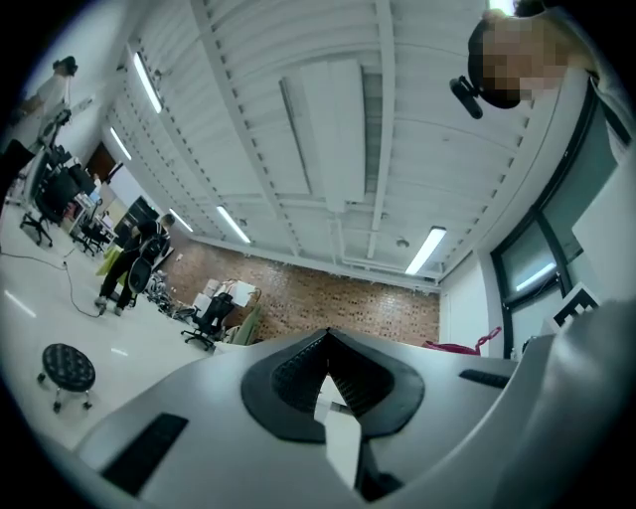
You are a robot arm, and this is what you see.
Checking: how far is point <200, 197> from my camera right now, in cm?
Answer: 322.0 centimetres.
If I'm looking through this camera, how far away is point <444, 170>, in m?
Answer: 1.304 metres.
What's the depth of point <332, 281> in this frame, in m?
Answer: 3.275 metres.
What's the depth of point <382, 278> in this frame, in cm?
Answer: 305.5 centimetres.
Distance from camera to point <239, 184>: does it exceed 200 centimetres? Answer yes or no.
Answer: Yes.
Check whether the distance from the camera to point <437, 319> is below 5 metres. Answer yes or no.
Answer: Yes.
